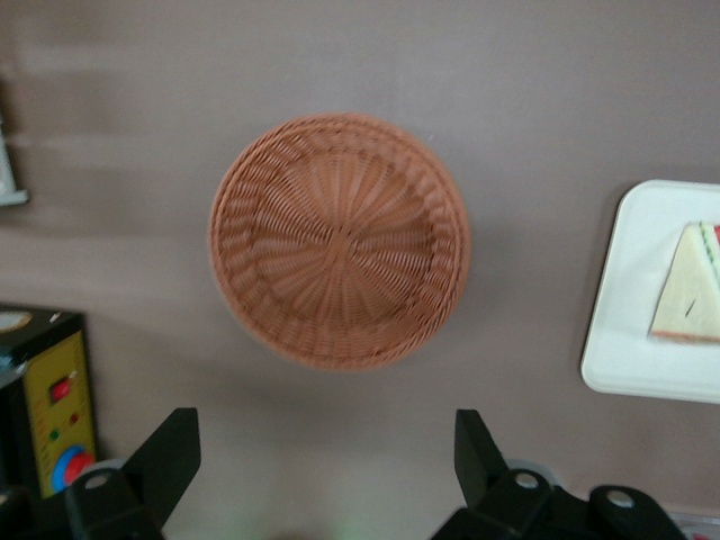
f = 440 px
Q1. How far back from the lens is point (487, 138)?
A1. 494 millimetres.

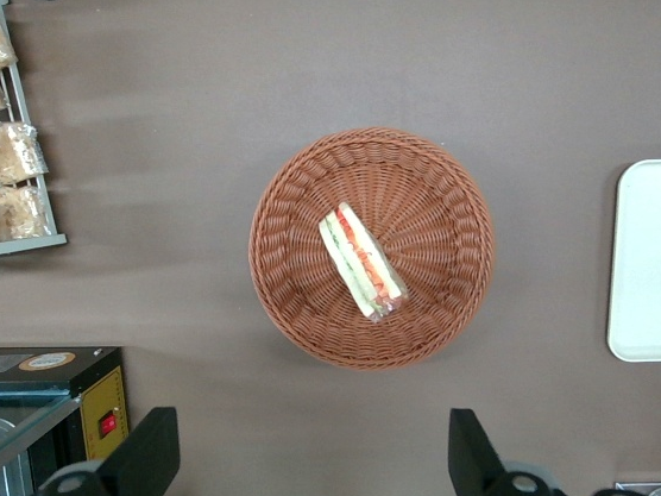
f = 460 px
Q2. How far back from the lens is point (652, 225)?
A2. 574 millimetres.

